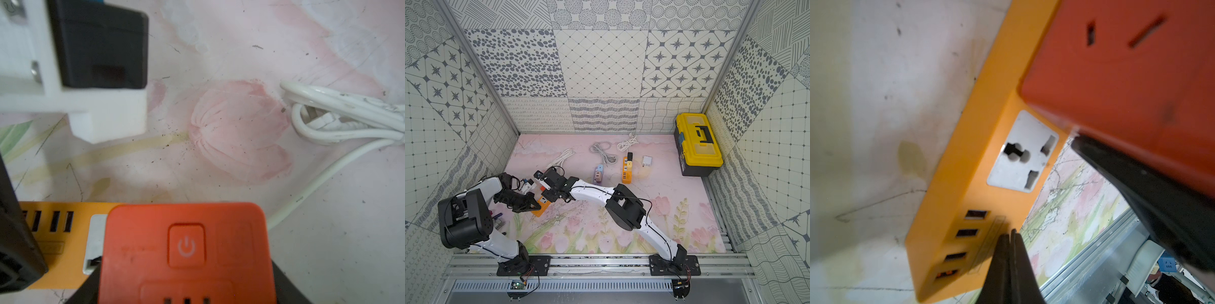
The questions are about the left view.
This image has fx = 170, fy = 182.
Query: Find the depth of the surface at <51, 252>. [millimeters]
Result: ~106 millimeters.
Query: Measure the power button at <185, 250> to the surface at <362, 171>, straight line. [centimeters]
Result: ~20.0 centimeters.
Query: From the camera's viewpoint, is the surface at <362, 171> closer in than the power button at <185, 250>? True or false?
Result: False.
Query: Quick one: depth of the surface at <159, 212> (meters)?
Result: ~0.059 meters.
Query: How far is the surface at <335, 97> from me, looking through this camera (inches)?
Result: ~6.9 inches.
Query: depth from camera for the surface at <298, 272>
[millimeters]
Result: ~152 millimeters.
